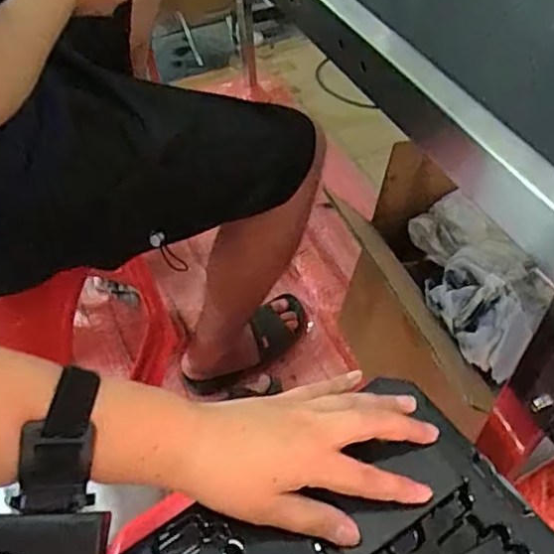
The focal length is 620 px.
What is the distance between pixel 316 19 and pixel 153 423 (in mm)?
429

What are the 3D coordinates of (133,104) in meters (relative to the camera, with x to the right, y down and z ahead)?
(-0.153, -0.186, 0.666)

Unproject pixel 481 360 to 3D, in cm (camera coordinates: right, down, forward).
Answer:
(25.5, 10.3, 76.7)

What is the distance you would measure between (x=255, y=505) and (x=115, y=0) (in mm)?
541

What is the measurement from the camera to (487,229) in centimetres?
91.9

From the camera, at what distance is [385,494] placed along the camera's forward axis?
383mm

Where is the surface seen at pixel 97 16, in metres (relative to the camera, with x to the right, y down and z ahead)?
(-0.194, -0.284, 0.671)

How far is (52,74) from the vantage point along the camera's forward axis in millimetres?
639

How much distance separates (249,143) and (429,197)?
356 millimetres

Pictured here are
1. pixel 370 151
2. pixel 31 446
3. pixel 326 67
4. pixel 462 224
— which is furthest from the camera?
pixel 326 67

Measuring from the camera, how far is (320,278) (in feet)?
4.20

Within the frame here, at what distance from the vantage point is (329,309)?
117.7 cm

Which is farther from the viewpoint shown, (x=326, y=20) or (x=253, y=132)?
(x=253, y=132)

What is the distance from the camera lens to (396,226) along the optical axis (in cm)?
100.8

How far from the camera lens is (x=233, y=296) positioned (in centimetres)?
101.0

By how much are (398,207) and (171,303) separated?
519mm

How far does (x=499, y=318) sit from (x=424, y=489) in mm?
429

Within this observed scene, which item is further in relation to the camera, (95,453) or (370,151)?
(370,151)

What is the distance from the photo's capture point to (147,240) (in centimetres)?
72.3

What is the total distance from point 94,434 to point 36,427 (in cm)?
3.0

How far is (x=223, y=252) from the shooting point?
948mm

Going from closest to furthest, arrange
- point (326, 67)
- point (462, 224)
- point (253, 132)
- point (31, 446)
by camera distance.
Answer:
point (31, 446), point (253, 132), point (462, 224), point (326, 67)
